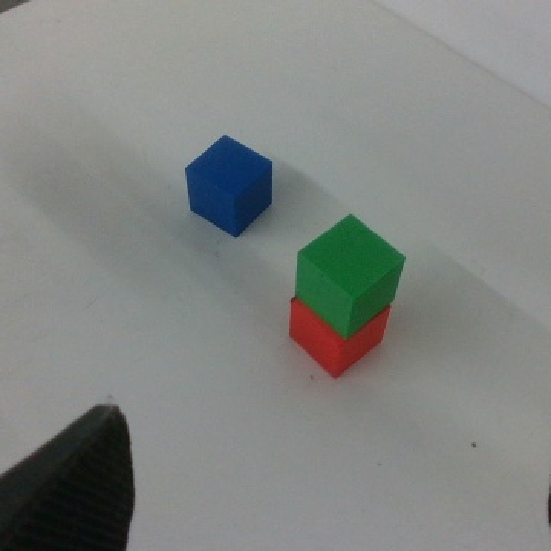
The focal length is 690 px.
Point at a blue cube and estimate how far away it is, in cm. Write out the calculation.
Location: (231, 173)
Opposite edges: (193, 162), (266, 207)
Span in pixels = sqrt((266 - 193)**2 + (207 - 162)**2) = 86 px
Physical span ~ 7.1 cm
Depth = focal length * physical span / span in pixels = 690 * 7.1 / 86 = 57.0 cm
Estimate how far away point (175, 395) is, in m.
0.493
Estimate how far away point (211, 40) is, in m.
0.703
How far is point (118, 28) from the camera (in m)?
0.706
